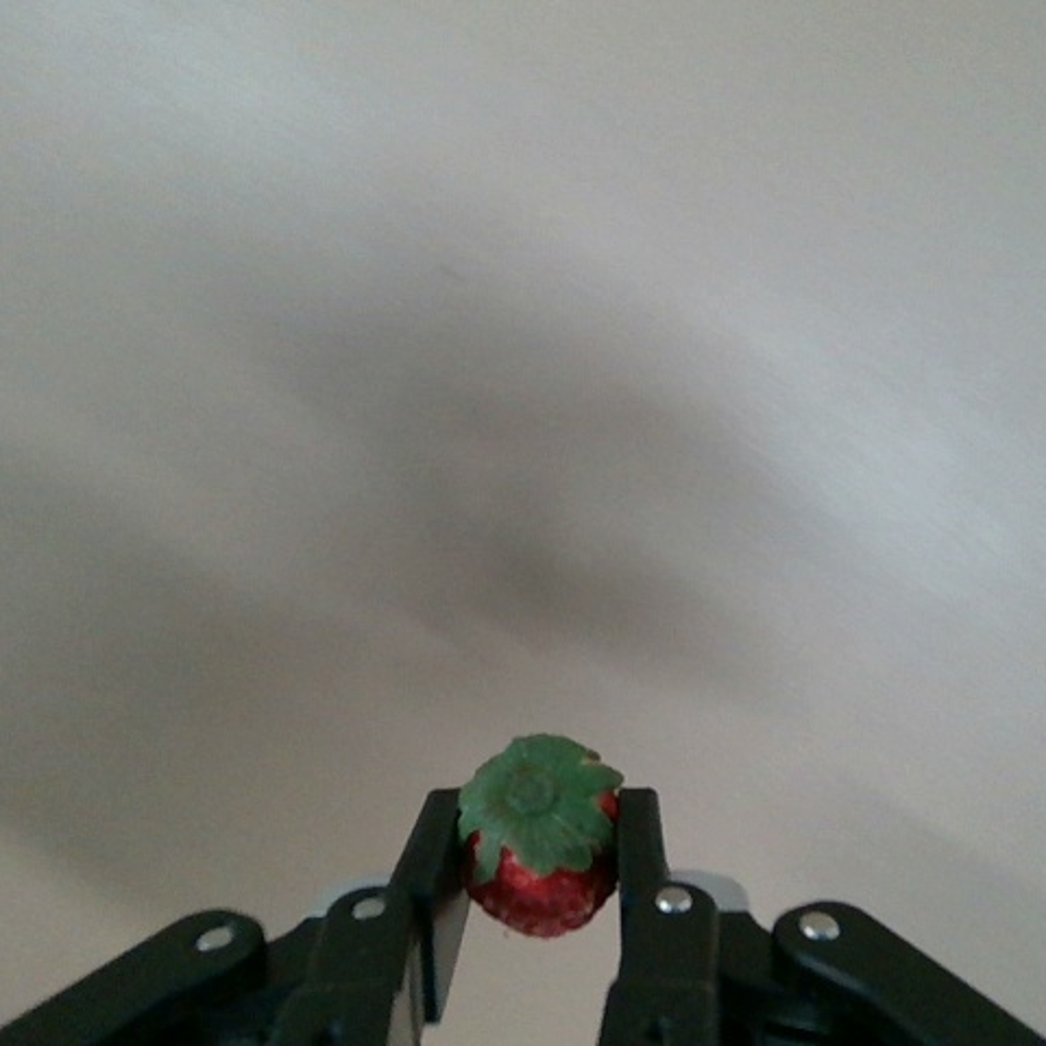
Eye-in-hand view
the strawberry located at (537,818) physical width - 2.6 cm
